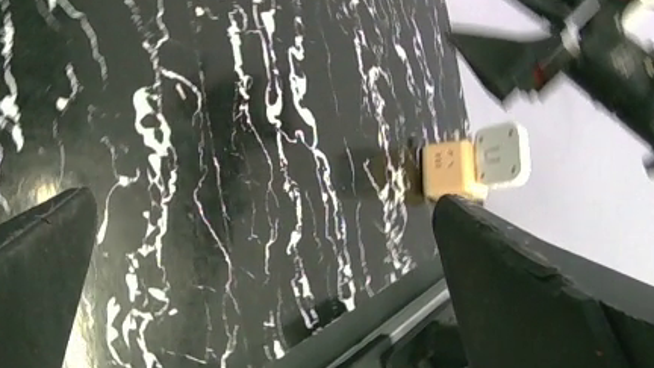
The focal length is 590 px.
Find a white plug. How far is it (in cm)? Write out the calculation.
Position in the image: (501, 146)
Opposite edges: (499, 125), (504, 187)
Size in the image = sqrt((504 - 499)^2 + (187 - 125)^2) = 62 px
Real size ≈ 6.7 cm
Depth = focal length * real size / size in the image = 590 * 6.7 / 62 = 63.8 cm
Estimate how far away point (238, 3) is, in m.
0.458
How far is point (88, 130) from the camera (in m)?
0.333
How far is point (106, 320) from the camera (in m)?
0.324
